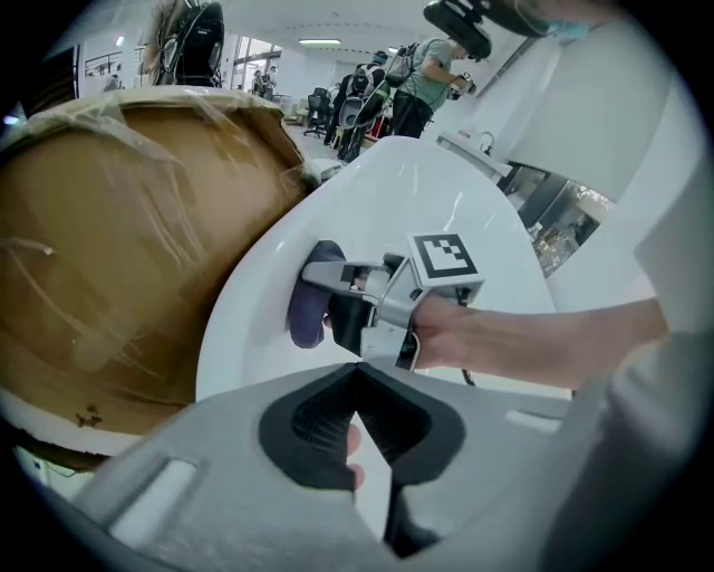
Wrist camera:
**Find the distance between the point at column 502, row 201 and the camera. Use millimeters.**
Close to 613 mm.

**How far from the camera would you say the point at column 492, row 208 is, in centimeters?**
Approximately 64.1 cm.

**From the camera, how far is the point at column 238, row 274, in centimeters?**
It's roughly 12.5 cm from the lens.

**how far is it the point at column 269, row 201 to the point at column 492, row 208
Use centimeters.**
approx 92.8 cm

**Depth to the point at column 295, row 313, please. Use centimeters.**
The camera is 20.0 cm from the point at column 295, row 313.

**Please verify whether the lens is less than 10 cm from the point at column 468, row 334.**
No

